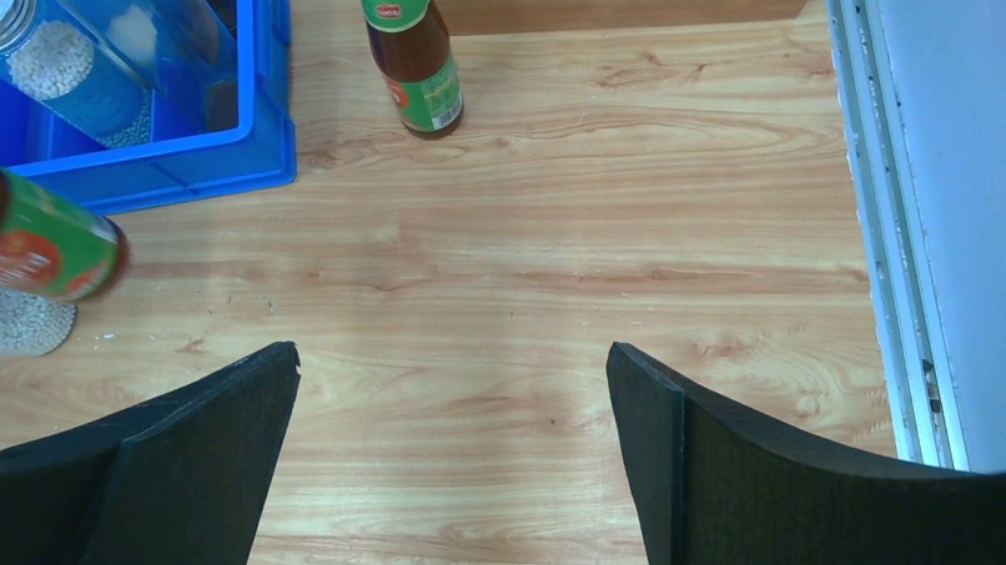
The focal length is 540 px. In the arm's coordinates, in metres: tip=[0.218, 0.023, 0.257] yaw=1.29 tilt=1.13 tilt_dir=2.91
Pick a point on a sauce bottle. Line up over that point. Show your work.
Sauce bottle: pixel (30, 243)
Spot straight below the gripper: (500, 398)
Error right in the image ≈ -0.204 m
Error up in the image ≈ 0.060 m
Image right, in the arm's axes = (cos(yaw), sin(yaw)) = (cos(1.29), sin(1.29)) = (0.277, 0.961)
Image up, in the arm's axes = (-sin(yaw), cos(yaw)) = (-0.961, 0.277)
Move = error right × image right + error up × image up = -0.204 × (0.277, 0.961) + 0.060 × (-0.961, 0.277) = (-0.114, -0.179) m
New position = tip + move = (0.218, 0.023) + (-0.114, -0.179) = (0.104, -0.156) m
Distance to move = √((-0.114)² + (-0.179)²) = 0.212 m
Lined up before moving (within 0.02 m)? 0.212 ≥ 0.02, so no
